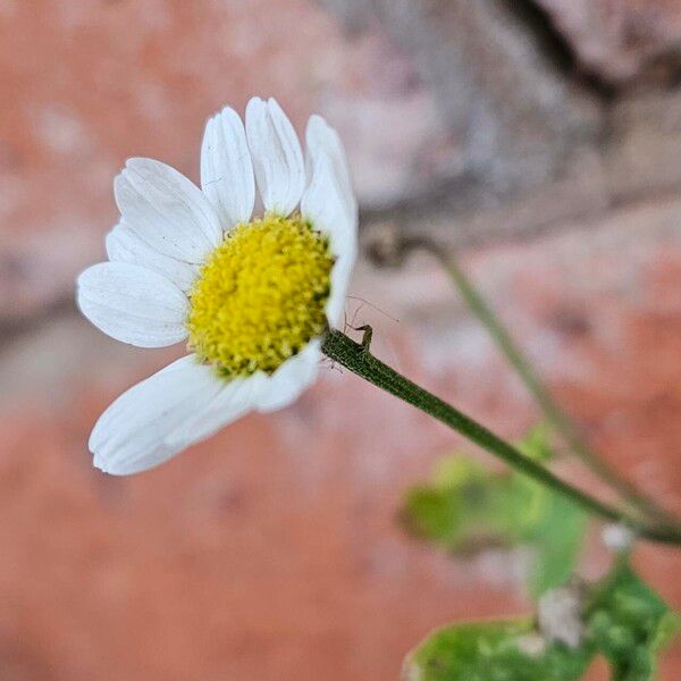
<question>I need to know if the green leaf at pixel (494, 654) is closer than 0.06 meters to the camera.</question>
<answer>Nope</answer>
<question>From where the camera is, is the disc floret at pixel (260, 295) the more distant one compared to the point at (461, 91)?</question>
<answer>Nope</answer>
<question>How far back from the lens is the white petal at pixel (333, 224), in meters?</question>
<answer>Roughly 0.085 meters</answer>
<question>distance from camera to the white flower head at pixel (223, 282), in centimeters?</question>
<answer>Roughly 8.9 centimeters</answer>
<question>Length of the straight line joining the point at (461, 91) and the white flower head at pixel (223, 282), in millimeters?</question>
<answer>Roughly 28 millimeters</answer>
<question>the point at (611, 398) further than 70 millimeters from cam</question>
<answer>Yep</answer>
